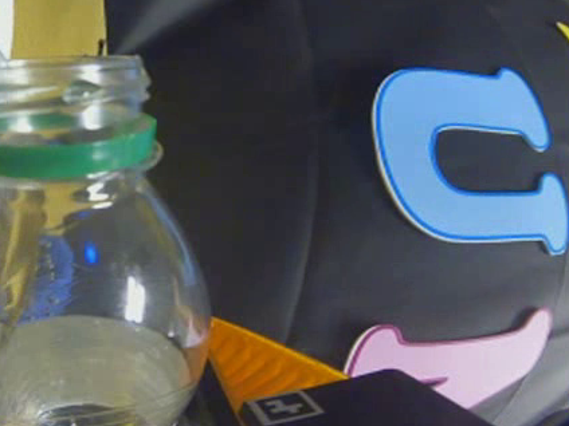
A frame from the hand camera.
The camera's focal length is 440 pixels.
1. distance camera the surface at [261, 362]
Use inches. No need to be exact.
About 5 inches.
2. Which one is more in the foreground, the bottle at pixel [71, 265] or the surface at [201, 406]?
The bottle at pixel [71, 265].
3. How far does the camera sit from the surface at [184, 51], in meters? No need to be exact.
About 0.56 meters.
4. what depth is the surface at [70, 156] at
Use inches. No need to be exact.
About 3 inches.
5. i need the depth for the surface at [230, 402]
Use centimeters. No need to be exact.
About 10 centimeters.
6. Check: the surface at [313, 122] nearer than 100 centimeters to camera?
Yes.
